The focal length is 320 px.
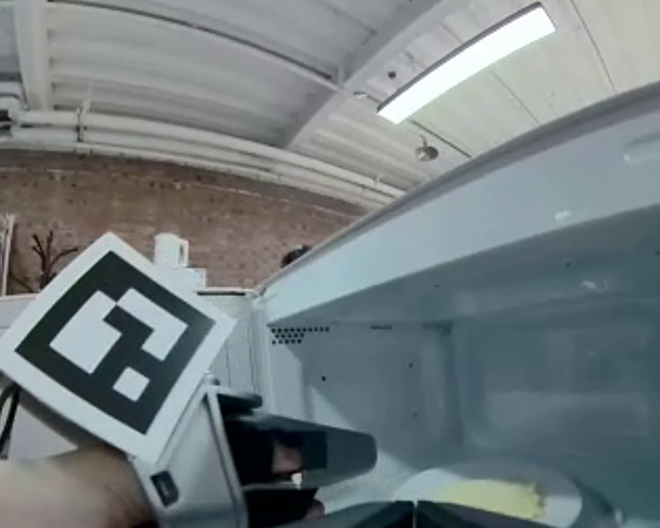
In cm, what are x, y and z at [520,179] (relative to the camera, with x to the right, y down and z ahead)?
(5.5, -2.8, 8.6)

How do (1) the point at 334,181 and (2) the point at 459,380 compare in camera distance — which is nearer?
(2) the point at 459,380

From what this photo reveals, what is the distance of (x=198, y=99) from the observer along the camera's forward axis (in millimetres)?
2249

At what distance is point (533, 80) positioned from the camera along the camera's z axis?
1879 mm

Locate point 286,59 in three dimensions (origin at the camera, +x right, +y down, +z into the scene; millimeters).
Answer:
(-317, -1282, 1963)

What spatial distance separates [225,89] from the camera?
2.182 metres

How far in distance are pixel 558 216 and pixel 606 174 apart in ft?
0.058

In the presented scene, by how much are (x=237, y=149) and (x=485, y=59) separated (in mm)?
1639

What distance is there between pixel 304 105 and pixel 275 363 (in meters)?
2.481

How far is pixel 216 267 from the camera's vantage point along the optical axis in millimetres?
2354

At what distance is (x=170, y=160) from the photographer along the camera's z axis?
2.298 metres

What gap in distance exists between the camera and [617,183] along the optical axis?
6.2 centimetres

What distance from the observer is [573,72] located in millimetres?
1708

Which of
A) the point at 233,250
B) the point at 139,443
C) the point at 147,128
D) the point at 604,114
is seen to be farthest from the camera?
the point at 233,250

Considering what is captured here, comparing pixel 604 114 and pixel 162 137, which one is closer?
pixel 604 114

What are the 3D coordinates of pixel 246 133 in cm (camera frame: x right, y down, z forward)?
(-69.0, -105.9, 263.5)

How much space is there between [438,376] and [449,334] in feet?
0.185

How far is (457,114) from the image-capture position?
2338 millimetres

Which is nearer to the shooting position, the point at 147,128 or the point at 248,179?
the point at 147,128

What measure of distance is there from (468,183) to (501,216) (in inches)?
0.71

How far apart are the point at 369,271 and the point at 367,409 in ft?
0.677

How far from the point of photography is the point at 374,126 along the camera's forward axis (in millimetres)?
2554

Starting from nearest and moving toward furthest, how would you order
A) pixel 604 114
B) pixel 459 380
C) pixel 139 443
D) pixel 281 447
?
pixel 604 114 → pixel 139 443 → pixel 281 447 → pixel 459 380
